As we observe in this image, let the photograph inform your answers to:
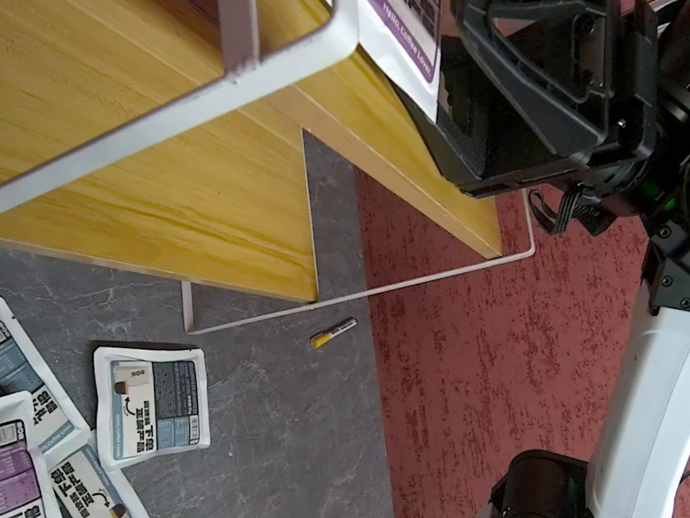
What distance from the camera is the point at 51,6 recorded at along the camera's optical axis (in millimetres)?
290

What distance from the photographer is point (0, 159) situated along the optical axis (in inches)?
9.68

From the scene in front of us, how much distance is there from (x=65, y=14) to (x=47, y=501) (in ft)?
0.981

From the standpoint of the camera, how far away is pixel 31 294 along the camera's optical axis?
40.5 cm

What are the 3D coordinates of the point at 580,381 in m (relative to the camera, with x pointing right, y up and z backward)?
(0.388, -0.189, -0.754)

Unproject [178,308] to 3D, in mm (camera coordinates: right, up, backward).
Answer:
(-174, -52, -525)

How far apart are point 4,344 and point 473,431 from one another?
702 mm

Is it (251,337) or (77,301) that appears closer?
(77,301)

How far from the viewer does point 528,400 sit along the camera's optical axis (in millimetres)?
791

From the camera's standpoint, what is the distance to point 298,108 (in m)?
0.157

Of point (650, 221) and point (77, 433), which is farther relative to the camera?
point (77, 433)

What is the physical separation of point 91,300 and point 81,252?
202 mm

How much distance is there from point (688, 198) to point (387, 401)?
72.8cm

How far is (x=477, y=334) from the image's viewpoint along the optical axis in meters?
0.855

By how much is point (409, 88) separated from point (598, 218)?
6.93 inches

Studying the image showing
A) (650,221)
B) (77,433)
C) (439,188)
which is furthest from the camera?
(77,433)

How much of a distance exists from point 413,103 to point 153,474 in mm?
401

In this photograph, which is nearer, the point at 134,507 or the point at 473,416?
the point at 134,507

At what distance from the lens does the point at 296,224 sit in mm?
452

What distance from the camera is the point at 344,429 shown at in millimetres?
738

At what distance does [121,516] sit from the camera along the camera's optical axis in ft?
1.298

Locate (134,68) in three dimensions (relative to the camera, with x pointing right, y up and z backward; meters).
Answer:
(-0.130, 0.109, -0.330)

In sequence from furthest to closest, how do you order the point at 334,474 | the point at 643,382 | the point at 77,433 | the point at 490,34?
the point at 334,474, the point at 77,433, the point at 643,382, the point at 490,34
